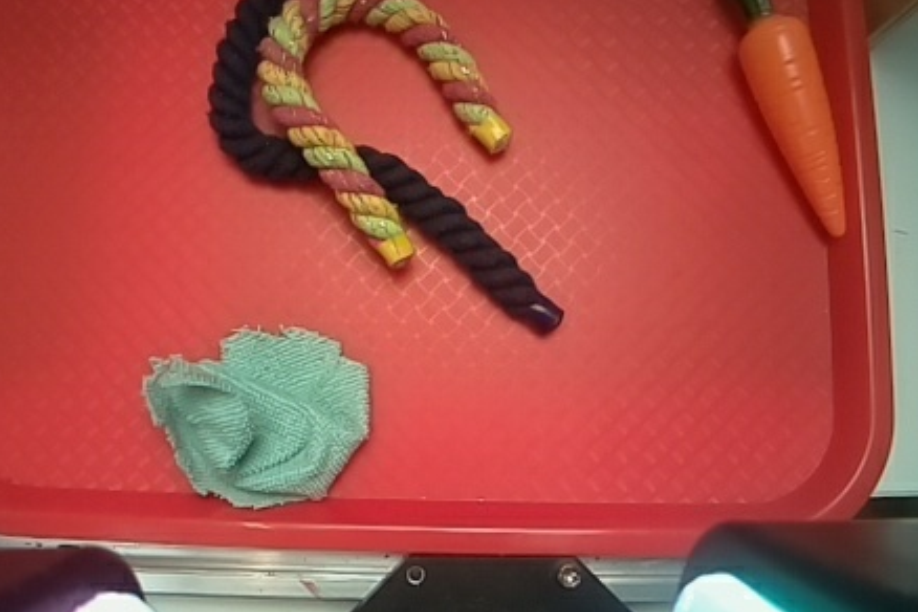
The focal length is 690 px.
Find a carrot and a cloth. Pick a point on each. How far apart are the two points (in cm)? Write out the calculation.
Carrot: at (795, 89), depth ≈ 26.9 cm
Cloth: at (258, 413), depth ≈ 26.9 cm
Difference in the image plane ≈ 25.1 cm
Depth difference = 26.9 − 26.9 = 0.0 cm
Distance = √(difference in the image plane² + depth difference²) = √(25.1² + 0.0²) = 25.1 cm
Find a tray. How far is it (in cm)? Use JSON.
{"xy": [698, 397], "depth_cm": 27.7}
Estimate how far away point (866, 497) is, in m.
0.26
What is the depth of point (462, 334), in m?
0.28
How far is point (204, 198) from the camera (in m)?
0.29
